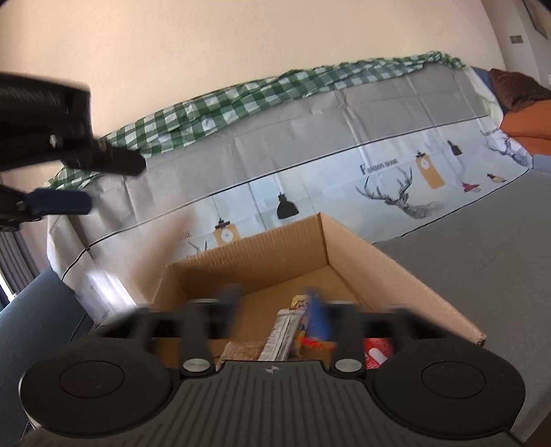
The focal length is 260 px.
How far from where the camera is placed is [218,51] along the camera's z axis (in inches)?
27.47

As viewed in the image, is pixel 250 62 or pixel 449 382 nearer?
pixel 449 382

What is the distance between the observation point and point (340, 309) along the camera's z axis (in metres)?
0.090

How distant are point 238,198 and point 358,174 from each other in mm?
331

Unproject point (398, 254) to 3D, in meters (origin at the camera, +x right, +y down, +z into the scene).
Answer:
(0.247, 0.049, 0.461)

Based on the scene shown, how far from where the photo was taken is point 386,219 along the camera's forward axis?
602mm

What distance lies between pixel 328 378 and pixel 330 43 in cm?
101.2

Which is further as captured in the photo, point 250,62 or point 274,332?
point 250,62

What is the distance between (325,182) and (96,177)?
0.637m

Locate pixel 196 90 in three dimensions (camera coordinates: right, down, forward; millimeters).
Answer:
(-243, -448, 715)

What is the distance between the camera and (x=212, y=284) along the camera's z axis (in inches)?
17.08

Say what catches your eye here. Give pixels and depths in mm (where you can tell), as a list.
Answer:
- brown wrapper (239, 350): 276 mm
- red pack (378, 348)
- silver-white bar (281, 335): 294 mm
- box (344, 248): 368 mm

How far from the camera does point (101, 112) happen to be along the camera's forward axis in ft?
2.201

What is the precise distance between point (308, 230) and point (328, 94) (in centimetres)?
46.7

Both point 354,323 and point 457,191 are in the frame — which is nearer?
point 354,323

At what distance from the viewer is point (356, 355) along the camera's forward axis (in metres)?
0.061

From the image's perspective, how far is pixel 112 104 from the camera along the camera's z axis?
673 mm

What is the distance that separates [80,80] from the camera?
0.622 metres
